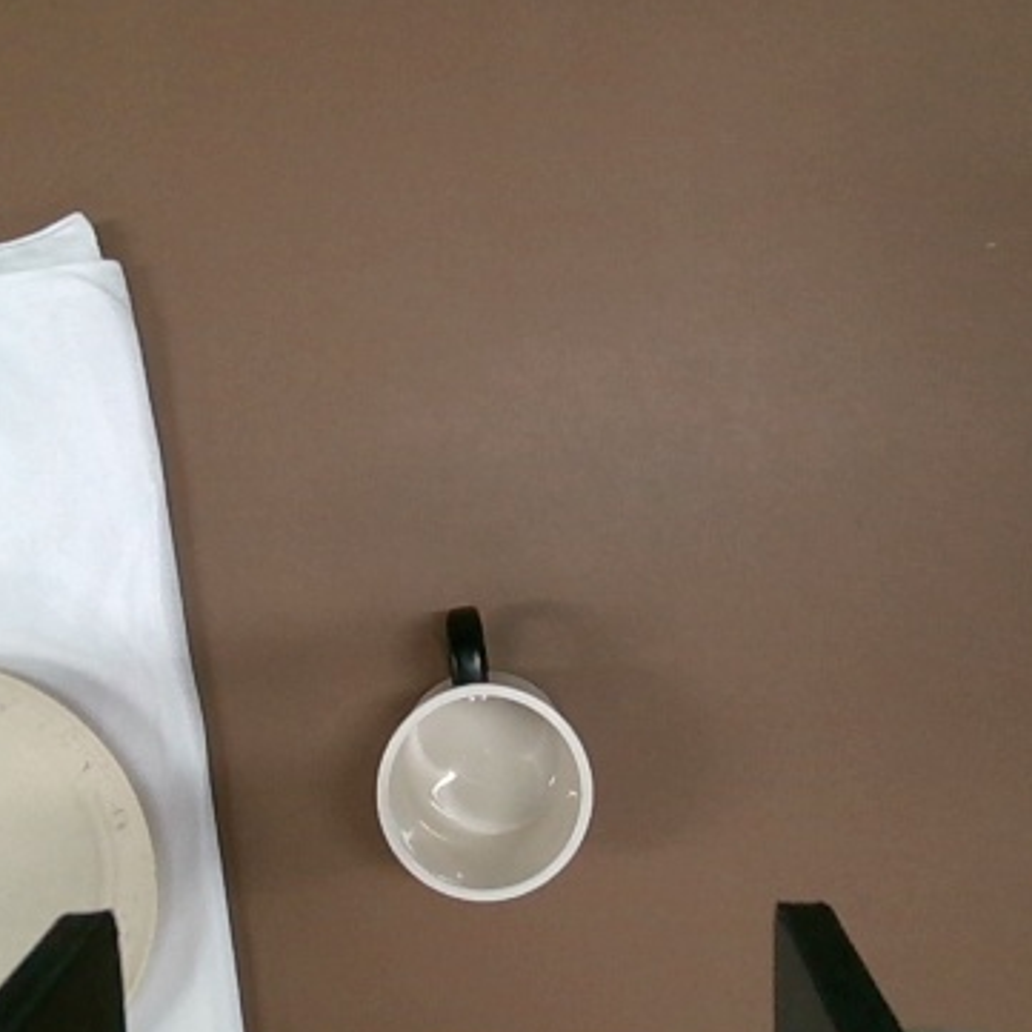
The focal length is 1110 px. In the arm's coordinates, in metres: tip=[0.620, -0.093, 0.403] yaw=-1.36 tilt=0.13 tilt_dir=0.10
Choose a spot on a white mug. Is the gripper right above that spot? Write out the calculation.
White mug: at (487, 793)
Going straight down, the gripper lands at: (481, 666)
Error right in the picture ~ 0.001 m
Error up in the picture ~ -0.072 m
Picture right, in the arm's axes = (cos(yaw), sin(yaw)) = (cos(-1.36), sin(-1.36)) = (0.209, -0.978)
Picture up, in the arm's axes = (-sin(yaw), cos(yaw)) = (0.978, 0.209)
Move = error right * picture right + error up * picture up = 0.001 * (0.209, -0.978) + (-0.072) * (0.978, 0.209) = (-0.070, -0.016) m
Goal = tip + move = (0.620, -0.093) + (-0.070, -0.016) = (0.550, -0.109) m
Distance to move = sqrt((-0.070)**2 + (-0.016)**2) = 0.072 m
Lined up (within 0.02 m)? 0.072 >= 0.02, so no
